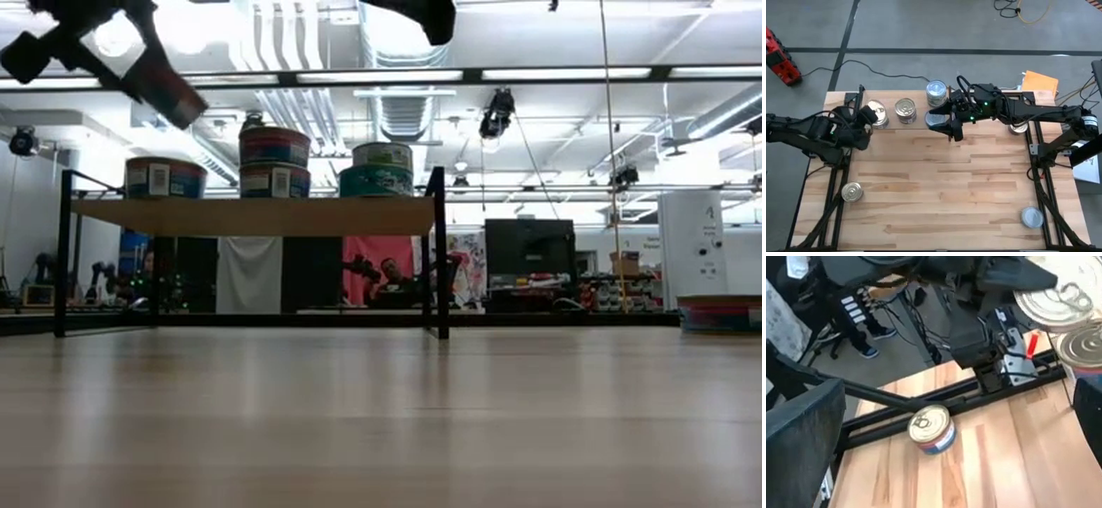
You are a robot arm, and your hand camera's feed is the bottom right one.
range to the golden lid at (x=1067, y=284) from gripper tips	23.7 cm
